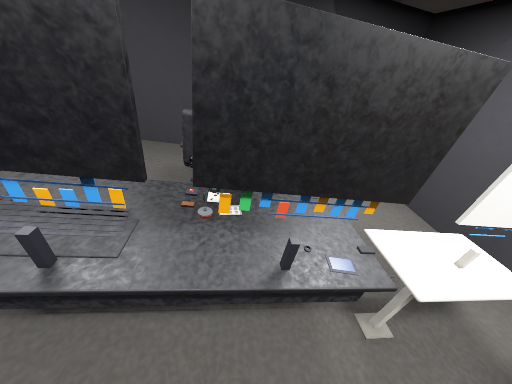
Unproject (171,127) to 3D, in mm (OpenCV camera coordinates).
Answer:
(-1969, -1503, 4516)

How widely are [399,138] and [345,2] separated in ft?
14.251

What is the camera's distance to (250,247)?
147.7 cm

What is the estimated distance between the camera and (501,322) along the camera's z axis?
2178mm

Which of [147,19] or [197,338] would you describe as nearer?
[197,338]

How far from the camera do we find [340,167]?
0.967m

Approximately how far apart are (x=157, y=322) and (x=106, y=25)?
6.390ft

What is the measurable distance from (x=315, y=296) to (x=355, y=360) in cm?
76.5

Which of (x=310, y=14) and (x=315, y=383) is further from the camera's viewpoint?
(x=315, y=383)

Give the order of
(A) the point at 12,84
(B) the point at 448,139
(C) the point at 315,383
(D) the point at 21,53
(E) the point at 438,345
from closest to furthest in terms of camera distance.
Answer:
(D) the point at 21,53 < (A) the point at 12,84 < (B) the point at 448,139 < (C) the point at 315,383 < (E) the point at 438,345

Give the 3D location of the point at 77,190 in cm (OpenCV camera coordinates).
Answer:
(-154.3, -1.3, 167.5)

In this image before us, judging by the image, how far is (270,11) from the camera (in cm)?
61.3

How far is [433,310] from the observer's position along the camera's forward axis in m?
2.159

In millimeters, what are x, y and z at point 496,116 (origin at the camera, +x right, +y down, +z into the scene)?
(3521, -1105, 2837)

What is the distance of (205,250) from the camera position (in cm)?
138.5

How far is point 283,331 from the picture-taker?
5.687 ft

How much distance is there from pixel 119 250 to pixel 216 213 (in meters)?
0.738

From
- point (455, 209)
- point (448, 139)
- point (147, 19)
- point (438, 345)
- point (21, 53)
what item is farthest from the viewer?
point (147, 19)

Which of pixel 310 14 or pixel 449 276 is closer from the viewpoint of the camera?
pixel 310 14

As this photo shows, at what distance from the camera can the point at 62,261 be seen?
1150 mm

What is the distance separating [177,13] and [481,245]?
6.217 metres

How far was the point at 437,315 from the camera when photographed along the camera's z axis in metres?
2.117

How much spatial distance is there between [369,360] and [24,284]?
97.39 inches
